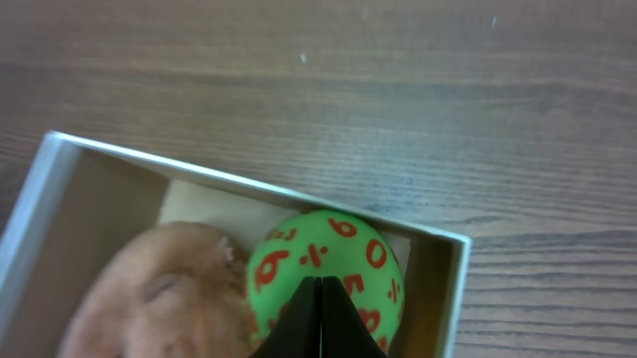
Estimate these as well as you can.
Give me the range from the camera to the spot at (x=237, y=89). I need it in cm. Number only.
25.4
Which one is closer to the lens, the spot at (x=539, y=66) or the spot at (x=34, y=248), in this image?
spot at (x=34, y=248)
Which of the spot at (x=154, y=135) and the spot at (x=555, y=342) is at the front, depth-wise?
spot at (x=555, y=342)
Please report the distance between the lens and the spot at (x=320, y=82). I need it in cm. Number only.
24.9
